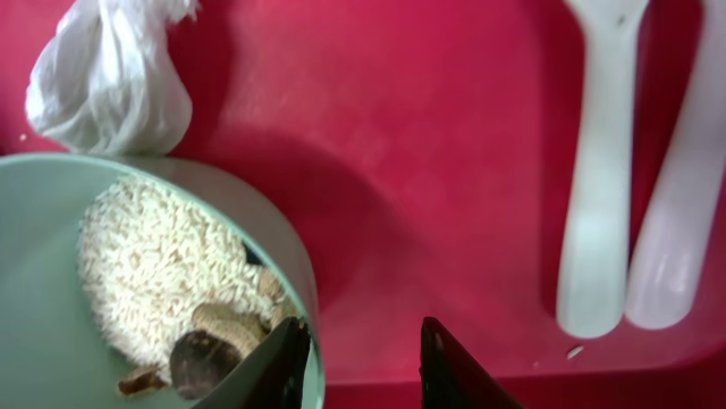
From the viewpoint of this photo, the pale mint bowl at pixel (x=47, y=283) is 13 centimeters away.
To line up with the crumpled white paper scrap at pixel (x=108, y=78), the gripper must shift left.
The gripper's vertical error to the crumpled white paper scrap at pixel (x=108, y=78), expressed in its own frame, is 6 centimeters up.
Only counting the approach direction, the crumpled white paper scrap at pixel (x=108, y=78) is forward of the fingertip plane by 3 centimeters.
